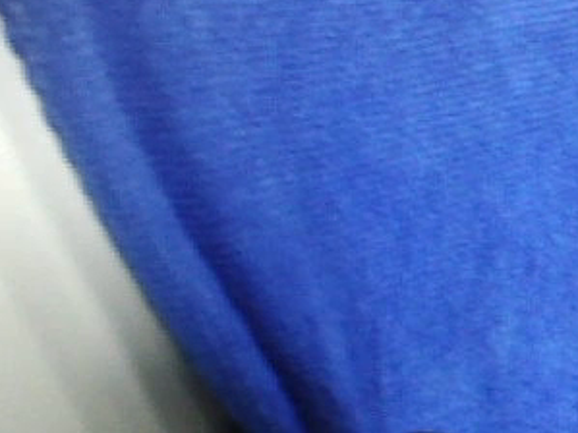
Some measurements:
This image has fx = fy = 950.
closer to viewer the spot at (428, 426) vs the spot at (174, 76) = the spot at (174, 76)
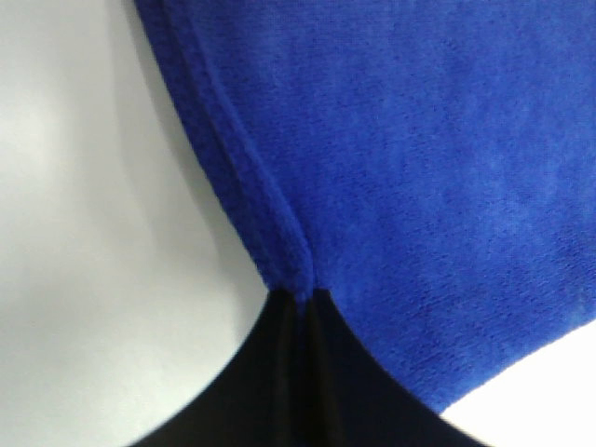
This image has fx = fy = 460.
closer to viewer the stitched hem at (234, 169) vs the spot at (480, 21) = the stitched hem at (234, 169)
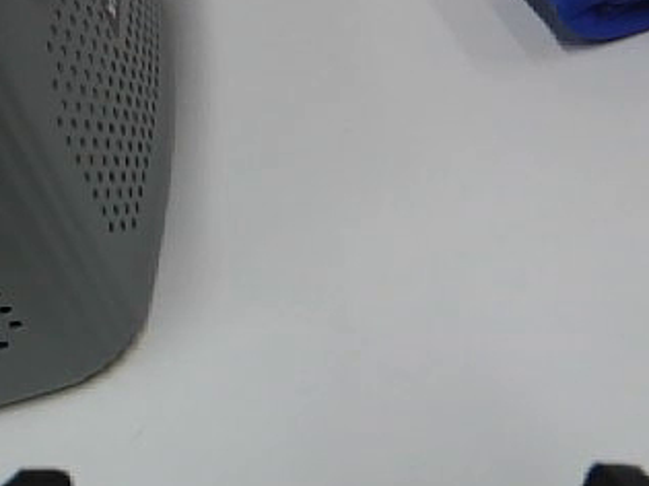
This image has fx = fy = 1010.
closer to viewer the spot at (433, 334) vs the spot at (413, 75) = the spot at (433, 334)
